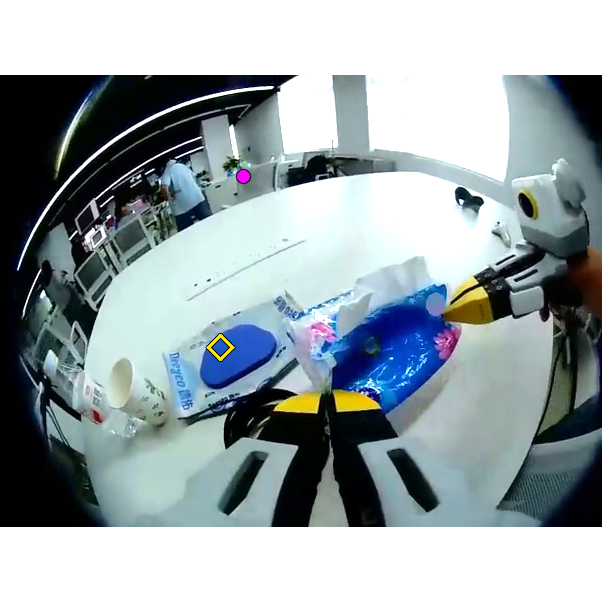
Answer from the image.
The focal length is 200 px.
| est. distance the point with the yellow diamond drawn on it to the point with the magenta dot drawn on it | 1611 mm. |
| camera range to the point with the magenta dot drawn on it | 1285 mm. |
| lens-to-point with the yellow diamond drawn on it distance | 238 mm. |
